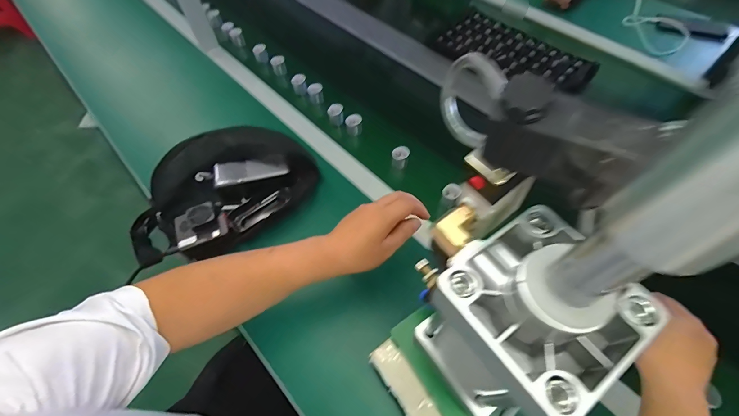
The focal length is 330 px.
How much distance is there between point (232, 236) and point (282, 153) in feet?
0.559

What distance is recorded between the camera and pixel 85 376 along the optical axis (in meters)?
0.256

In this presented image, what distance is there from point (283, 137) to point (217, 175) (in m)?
0.134

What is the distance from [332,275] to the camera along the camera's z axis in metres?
0.400

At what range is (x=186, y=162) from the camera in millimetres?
594

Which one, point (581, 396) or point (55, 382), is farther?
point (55, 382)

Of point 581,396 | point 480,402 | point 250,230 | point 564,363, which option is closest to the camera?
point 581,396

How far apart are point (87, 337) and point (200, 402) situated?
0.348 metres

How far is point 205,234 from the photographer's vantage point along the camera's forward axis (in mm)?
530

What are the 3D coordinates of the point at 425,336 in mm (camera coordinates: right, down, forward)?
(43, 97, 250)

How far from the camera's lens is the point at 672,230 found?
0.081 m

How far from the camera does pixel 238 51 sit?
961mm

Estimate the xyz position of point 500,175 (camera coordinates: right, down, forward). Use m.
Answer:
(0.059, -0.015, 0.149)

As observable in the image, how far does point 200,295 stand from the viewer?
355 millimetres

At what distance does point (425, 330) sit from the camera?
25.1cm

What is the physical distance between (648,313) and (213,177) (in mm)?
600

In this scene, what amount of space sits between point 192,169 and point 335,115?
0.984ft

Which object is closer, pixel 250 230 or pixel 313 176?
pixel 250 230

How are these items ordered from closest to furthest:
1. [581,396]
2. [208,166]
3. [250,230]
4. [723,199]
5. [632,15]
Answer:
[723,199], [581,396], [250,230], [208,166], [632,15]

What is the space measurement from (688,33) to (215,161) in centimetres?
121.2

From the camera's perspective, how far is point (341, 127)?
72.5cm

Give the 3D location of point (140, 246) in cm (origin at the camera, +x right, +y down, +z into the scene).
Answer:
(-37.1, 6.2, 53.3)

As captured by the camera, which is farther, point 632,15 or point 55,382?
point 632,15
